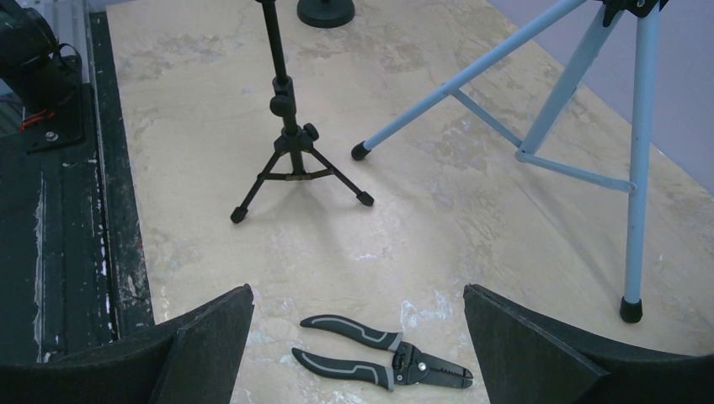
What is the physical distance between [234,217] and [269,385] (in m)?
0.19

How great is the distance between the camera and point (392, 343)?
14.27 inches

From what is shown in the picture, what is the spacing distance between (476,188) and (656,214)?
0.23 m

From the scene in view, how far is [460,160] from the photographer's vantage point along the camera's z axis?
0.51m

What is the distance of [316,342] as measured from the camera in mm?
370

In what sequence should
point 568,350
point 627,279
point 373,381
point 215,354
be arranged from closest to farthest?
1. point 568,350
2. point 215,354
3. point 373,381
4. point 627,279

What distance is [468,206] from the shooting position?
466mm

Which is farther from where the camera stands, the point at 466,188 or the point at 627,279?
the point at 466,188

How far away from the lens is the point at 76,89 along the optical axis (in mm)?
545

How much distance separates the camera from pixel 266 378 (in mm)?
351

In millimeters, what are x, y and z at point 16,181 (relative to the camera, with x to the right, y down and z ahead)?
(-439, -32, 456)

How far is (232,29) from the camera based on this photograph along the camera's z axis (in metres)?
0.66

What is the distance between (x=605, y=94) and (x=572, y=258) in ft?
1.05

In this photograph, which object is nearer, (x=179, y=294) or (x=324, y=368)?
(x=324, y=368)

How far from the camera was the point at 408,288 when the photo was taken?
405 millimetres

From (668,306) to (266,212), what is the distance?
0.47 m

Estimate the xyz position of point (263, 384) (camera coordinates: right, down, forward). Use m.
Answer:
(-0.096, 0.171, 0.349)

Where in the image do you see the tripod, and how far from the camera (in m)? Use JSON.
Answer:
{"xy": [290, 151], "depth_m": 0.407}
